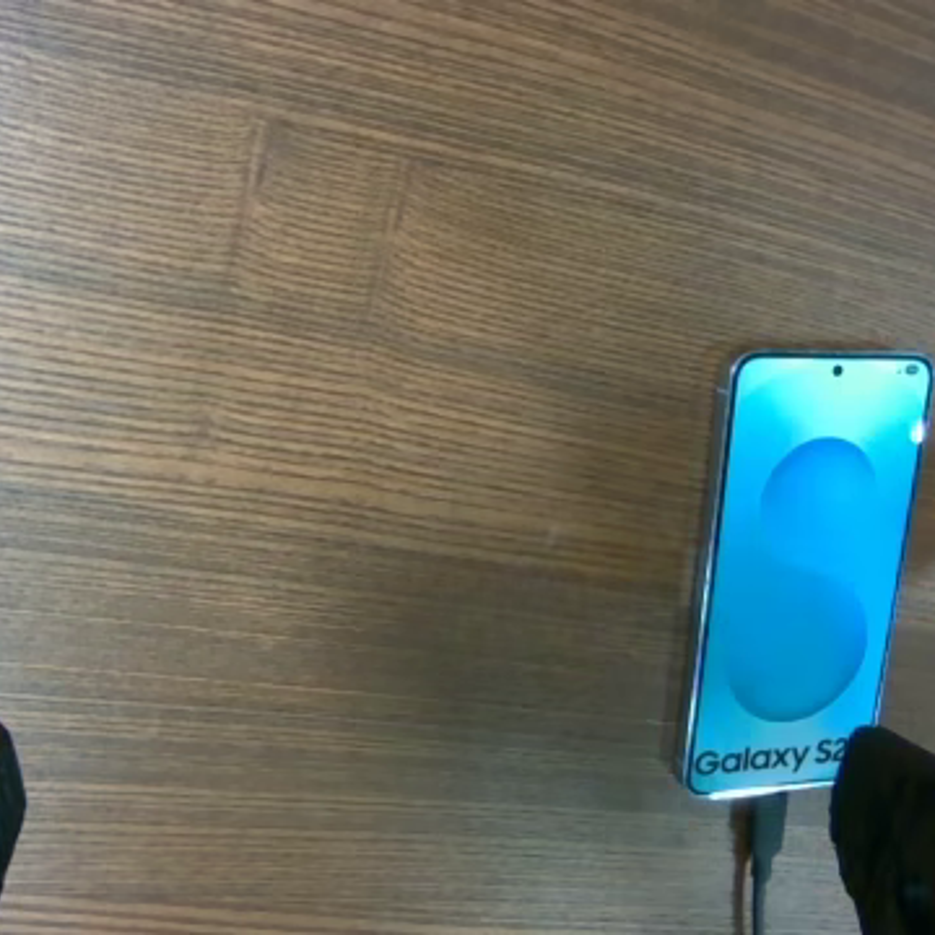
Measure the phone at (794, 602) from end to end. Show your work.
Physical size ≈ 14.4 cm
Opposite edges: (766, 791), (833, 355)
Size in the image = sqrt((833 - 766)^2 + (791 - 355)^2) = 441 px
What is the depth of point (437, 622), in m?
0.247
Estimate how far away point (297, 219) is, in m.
0.213
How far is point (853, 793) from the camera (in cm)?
9.2
